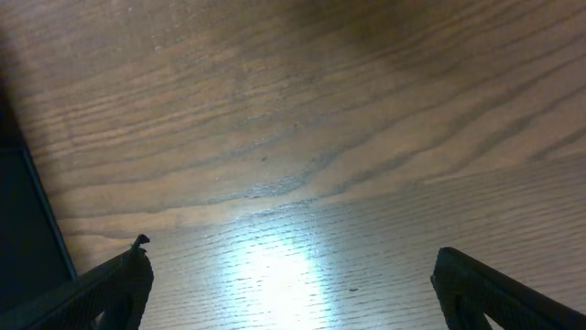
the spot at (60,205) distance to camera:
23.8 centimeters
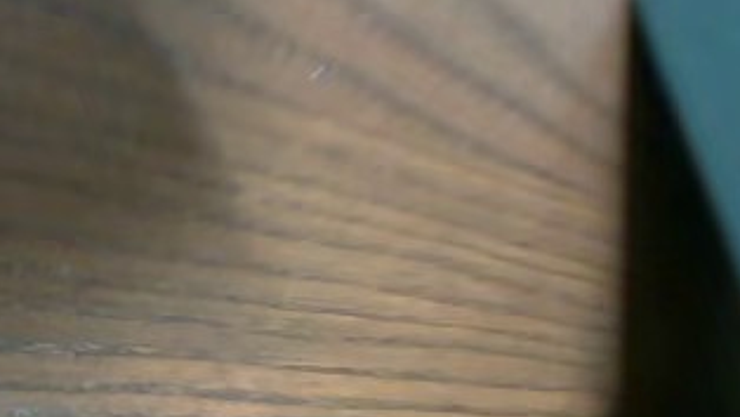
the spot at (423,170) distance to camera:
17.9 centimeters
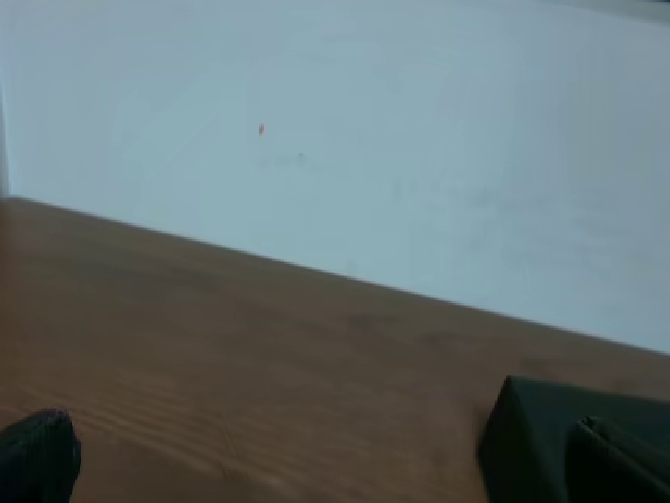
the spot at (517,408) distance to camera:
35.4 centimeters
